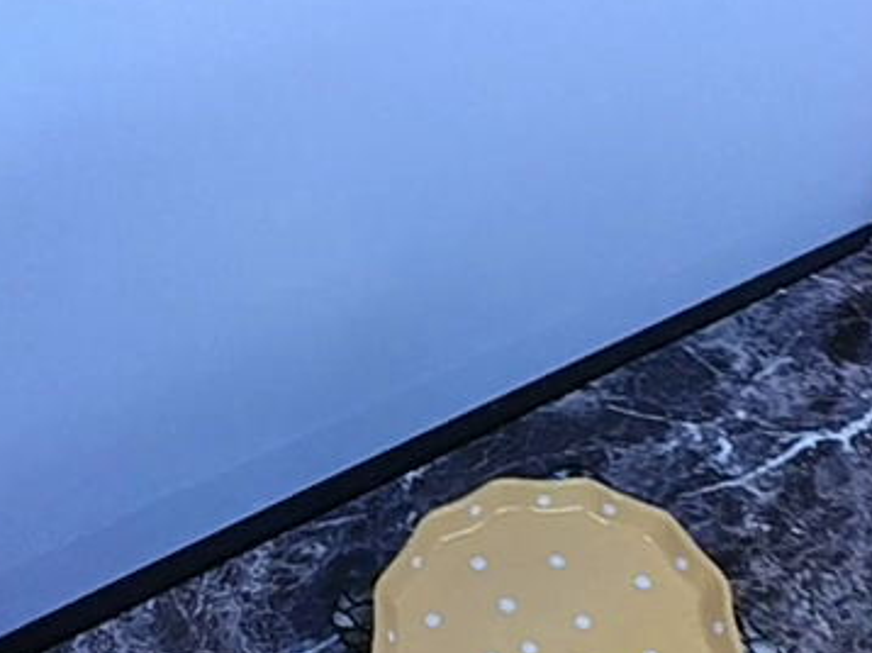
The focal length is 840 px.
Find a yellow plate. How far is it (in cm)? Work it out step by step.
Pixel: (554, 624)
Edges: (373, 644), (741, 644)
Apparent size = 741 - 373 = 368 px
Real size ≈ 19.4 cm
Depth = focal length × real size / apparent size = 840 × 19.4 / 368 = 44.3 cm
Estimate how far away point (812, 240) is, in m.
0.79
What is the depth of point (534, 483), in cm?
48.6
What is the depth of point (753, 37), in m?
0.54
